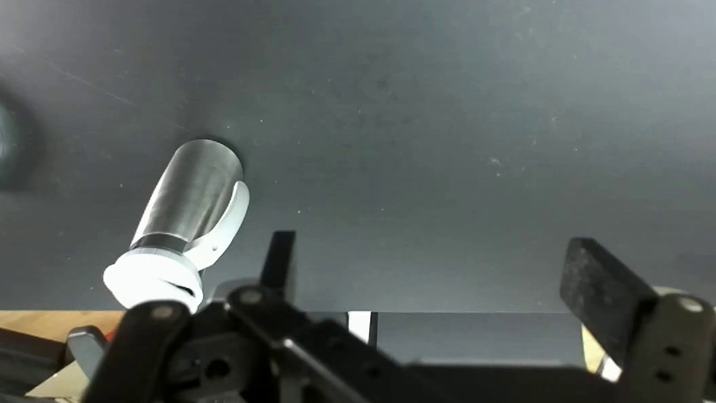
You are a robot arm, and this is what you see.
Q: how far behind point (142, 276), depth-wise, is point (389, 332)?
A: 57.9 centimetres.
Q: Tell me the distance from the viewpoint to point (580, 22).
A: 57.6 centimetres.
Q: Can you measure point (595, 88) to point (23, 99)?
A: 71.5 centimetres.
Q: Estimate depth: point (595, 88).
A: 62.3 centimetres.
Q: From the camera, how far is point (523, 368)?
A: 9.8 centimetres.
